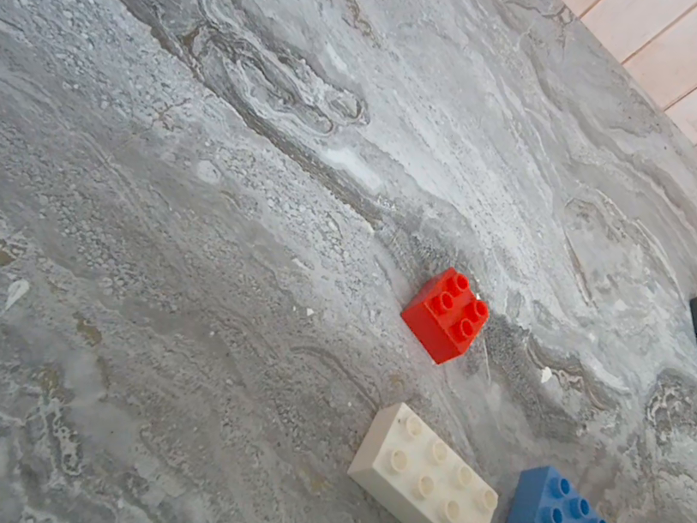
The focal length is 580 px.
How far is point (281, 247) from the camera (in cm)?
25.6
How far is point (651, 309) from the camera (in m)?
0.447
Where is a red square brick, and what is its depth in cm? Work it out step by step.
Location: (446, 315)
Edges: (425, 286), (470, 346)
Size in the image = √((470 − 425)² + (346 − 286)²) = 75 px
True size ≈ 3.5 cm
Depth = focal length × true size ÷ size in the image = 580 × 3.5 ÷ 75 = 27.1 cm
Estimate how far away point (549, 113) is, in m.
0.451
